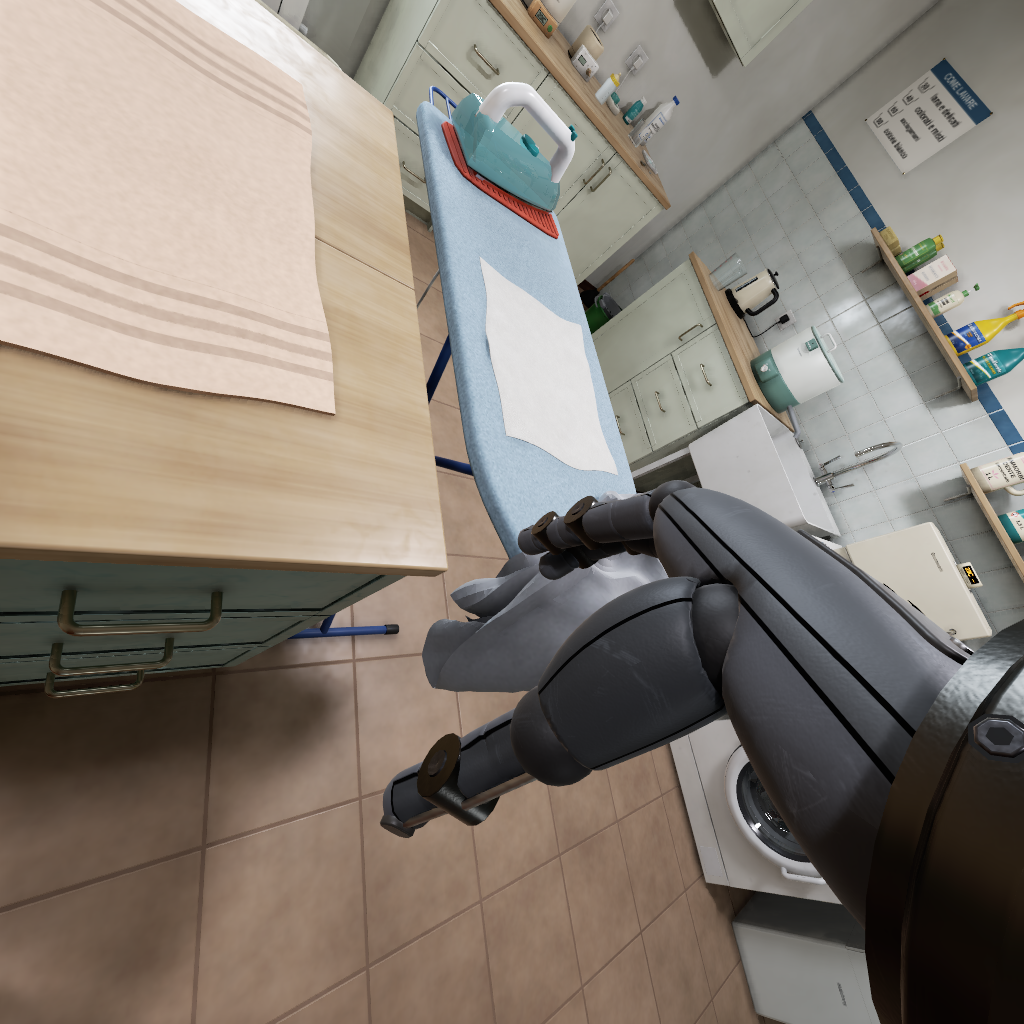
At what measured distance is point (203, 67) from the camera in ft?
1.692

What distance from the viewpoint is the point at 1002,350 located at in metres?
1.807

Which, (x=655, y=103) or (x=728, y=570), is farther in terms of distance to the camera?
(x=655, y=103)

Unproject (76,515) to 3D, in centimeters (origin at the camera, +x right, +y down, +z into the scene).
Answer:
(-28.4, 0.2, 30.0)

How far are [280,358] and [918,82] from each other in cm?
339.0

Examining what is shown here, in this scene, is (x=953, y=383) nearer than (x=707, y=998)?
No

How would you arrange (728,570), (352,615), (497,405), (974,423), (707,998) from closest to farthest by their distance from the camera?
1. (728,570)
2. (497,405)
3. (352,615)
4. (707,998)
5. (974,423)

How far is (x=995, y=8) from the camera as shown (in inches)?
80.22

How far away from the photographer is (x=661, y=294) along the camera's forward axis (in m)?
2.436

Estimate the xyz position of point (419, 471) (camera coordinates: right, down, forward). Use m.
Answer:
(-0.104, -0.046, 0.517)

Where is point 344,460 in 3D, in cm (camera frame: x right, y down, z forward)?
(-16.6, -5.1, 45.5)

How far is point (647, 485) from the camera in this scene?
9.109ft

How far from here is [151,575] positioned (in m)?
0.405

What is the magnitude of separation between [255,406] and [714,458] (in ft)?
6.670

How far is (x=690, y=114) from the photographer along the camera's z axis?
2.470 metres

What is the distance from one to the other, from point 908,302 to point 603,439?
228.2 cm

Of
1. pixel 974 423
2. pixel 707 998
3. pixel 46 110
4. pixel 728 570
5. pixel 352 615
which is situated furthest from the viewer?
pixel 974 423

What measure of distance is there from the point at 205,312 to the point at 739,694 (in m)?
0.503

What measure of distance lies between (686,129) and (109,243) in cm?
315.1

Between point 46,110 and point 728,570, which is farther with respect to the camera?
point 46,110

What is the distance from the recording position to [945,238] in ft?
6.751

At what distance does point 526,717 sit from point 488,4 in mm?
2306

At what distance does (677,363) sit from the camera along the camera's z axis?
231.0 centimetres
